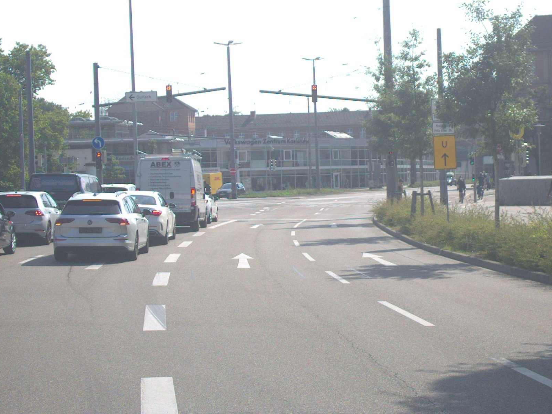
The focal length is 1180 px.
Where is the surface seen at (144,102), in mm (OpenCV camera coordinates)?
(-6196, -4851, 55533)

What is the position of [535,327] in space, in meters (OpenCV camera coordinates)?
(2.84, 1.31, 12.93)

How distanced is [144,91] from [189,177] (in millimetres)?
17385

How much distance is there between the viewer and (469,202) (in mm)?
34011

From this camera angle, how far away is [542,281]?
61.9 ft

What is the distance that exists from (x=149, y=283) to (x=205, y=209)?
2016cm

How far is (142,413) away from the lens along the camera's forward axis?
26.8 feet

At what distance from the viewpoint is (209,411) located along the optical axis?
8133 millimetres

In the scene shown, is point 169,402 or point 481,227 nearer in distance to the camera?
point 169,402

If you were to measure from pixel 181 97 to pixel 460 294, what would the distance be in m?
39.7

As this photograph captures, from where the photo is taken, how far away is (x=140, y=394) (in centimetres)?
879

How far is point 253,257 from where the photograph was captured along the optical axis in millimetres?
25786

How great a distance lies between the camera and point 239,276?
20434 millimetres

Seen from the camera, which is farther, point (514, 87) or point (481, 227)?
point (481, 227)

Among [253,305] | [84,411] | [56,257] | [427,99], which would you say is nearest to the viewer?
[84,411]

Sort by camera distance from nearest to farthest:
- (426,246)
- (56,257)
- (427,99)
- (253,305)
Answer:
(253,305)
(56,257)
(426,246)
(427,99)

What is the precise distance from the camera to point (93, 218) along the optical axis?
24257 mm

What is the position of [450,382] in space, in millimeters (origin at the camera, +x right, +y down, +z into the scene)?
(1376, 1379, 9333)

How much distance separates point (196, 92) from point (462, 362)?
46348mm

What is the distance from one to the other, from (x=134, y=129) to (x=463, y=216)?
26860 mm

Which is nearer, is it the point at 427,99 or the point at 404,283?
the point at 404,283

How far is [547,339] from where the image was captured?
39.0 ft

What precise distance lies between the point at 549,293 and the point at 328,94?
39.8 m
